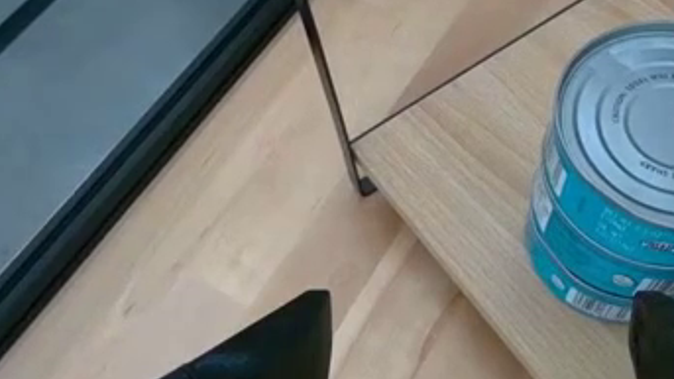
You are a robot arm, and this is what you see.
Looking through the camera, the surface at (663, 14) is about 0.342 m away.
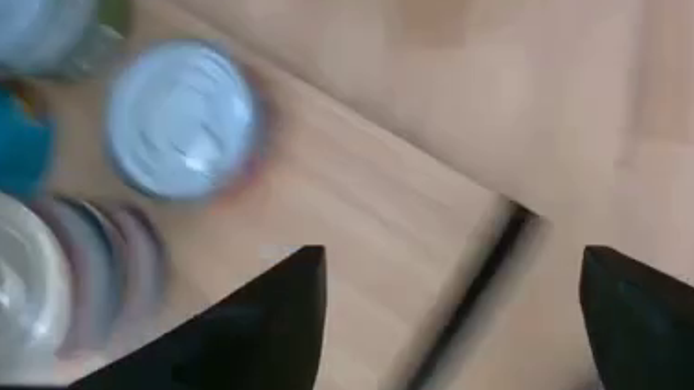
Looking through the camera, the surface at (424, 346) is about 0.307 m away.
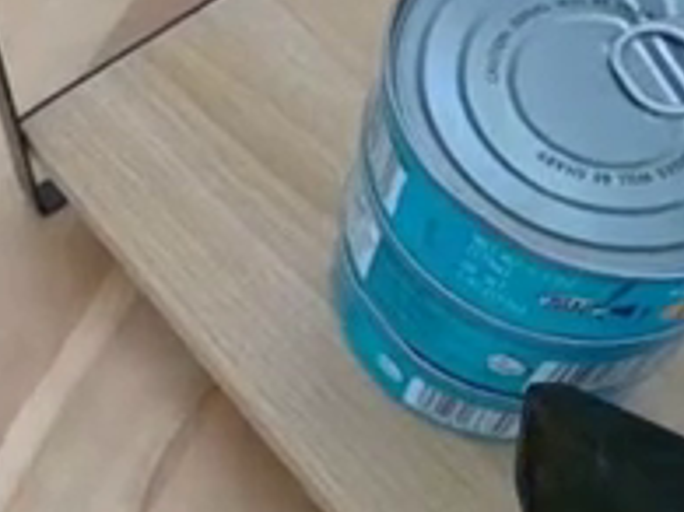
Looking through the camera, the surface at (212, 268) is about 0.305 m away.
